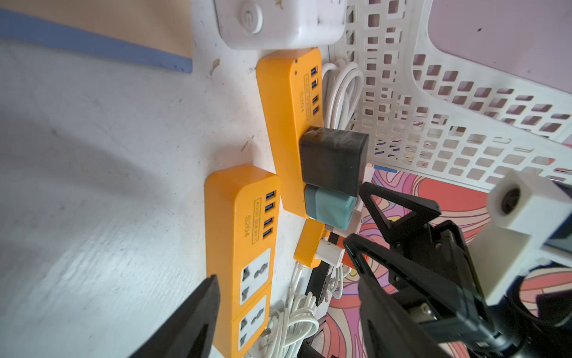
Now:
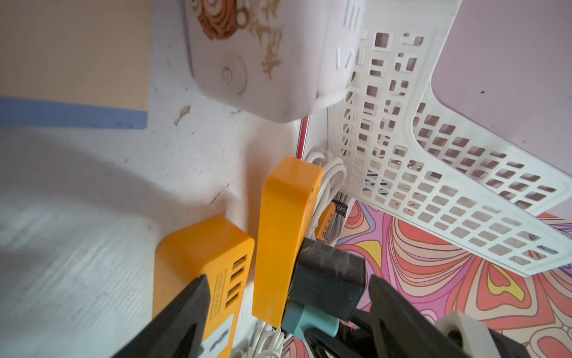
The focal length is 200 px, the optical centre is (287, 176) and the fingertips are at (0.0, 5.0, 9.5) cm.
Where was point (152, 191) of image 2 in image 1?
[199, 131]
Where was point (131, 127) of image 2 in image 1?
[183, 70]
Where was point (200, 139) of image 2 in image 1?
[229, 89]
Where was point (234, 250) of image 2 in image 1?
[265, 181]
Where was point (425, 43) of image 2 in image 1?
out of view
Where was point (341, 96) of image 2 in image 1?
[340, 31]
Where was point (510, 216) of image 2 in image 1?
[521, 143]
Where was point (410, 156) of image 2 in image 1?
[415, 103]
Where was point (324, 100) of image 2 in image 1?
[325, 30]
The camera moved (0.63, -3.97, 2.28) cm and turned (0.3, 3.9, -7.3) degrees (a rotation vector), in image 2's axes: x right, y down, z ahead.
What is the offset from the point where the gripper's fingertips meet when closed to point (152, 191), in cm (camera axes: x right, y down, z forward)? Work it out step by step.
In image 1: (199, 131)
Lens distortion: small
With the camera's turn undone = (199, 131) rotated by (-0.3, -3.9, 7.3) degrees = (189, 119)
Shift in y = 119 - 191 = -72 px
Pixels from centre = 119 - 176 = -57 px
Depth = (focal length × move down - pixels from centre × move ahead) / shift = (200 × (-3.97) - (-57) × 2.28) / (-72) = (-794 - (-129.96)) / (-72) = -664.04 / (-72) = 9.2 cm
Right of the camera = (x - centre x) × depth / focal length = (152 - 287) × 9.2 / 200 = -6.2 cm
Down from the camera = (y - centre y) × depth / focal length = (191 - 176) × 9.2 / 200 = 0.7 cm
Offset = (right, down, depth) - fingertips = (-6.2, 0.7, 9.2) - (0.0, 5.0, 9.5) = (-6.2, -4.3, -0.3) cm
Is that point where the fingertips would close? no
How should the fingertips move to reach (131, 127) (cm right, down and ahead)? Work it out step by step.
In image 1: (183, 70)
Lens distortion: small
With the camera's turn undone = (183, 70) rotated by (-0.3, -3.9, 7.3) degrees = (180, 54)
Shift in y = 54 - 127 = -73 px
Pixels from centre = 54 - 176 = -122 px
Depth = (focal length × move down - pixels from centre × move ahead) / shift = (200 × (-3.97) - (-122) × 2.28) / (-73) = (-794 - (-278.16)) / (-73) = -515.84 / (-73) = 7.1 cm
Right of the camera = (x - centre x) × depth / focal length = (131 - 287) × 7.1 / 200 = -5.5 cm
Down from the camera = (y - centre y) × depth / focal length = (127 - 176) × 7.1 / 200 = -1.7 cm
Offset = (right, down, depth) - fingertips = (-5.5, -1.7, 7.1) - (0.0, 5.0, 9.5) = (-5.5, -6.7, -2.4) cm
Is that point where the fingertips would close? no
